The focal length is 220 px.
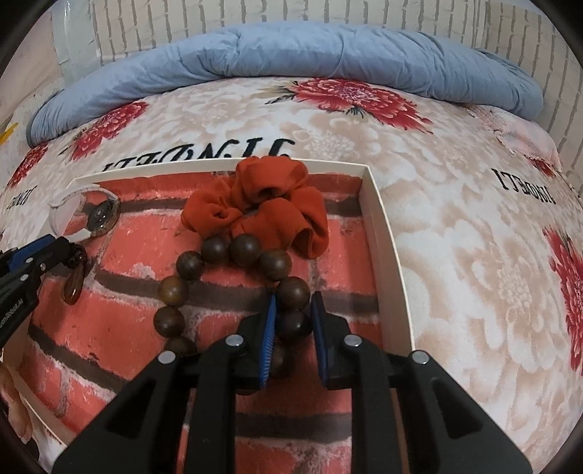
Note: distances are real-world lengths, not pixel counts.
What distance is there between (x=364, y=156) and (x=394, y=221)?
89mm

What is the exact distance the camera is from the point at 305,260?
152 mm

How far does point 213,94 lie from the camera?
1.179ft

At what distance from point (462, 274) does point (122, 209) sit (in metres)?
0.314

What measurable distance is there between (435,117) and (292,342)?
469 mm

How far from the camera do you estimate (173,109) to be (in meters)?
0.327

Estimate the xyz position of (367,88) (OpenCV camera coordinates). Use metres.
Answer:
(0.165, -0.332, 0.395)

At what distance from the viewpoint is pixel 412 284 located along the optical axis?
0.135 meters

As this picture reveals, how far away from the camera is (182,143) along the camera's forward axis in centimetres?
24.3

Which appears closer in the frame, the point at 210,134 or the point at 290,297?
the point at 290,297

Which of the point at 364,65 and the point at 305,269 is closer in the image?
the point at 305,269

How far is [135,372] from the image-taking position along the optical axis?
98 mm

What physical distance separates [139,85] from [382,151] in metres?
0.616

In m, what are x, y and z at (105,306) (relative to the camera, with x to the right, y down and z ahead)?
(-0.142, 0.051, 0.121)

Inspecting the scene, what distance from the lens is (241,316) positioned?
12.8cm

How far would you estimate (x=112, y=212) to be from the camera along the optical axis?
0.543ft

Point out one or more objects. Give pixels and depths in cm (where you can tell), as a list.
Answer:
- dark wooden bead bracelet [219,250]
- orange scrunchie [262,204]: 14.0 cm

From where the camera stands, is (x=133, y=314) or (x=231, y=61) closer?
(x=133, y=314)
